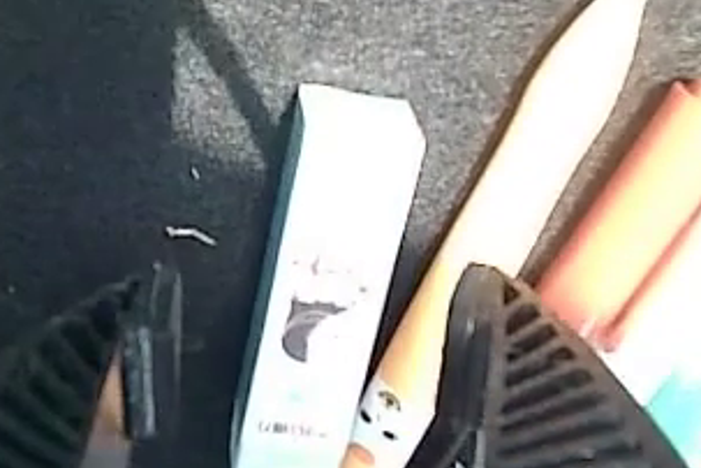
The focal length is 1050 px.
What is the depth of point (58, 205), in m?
0.164
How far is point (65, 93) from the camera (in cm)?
15.8
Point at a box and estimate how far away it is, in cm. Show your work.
Location: (357, 147)
Opposite edges: (261, 284), (383, 309)
Span in pixels = sqrt((383 - 261)^2 + (309 - 284)^2) = 125 px
Actual span ≈ 1.9 cm
Depth = focal length * actual span / span in pixels = 1050 * 1.9 / 125 = 16.0 cm
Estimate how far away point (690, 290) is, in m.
0.160
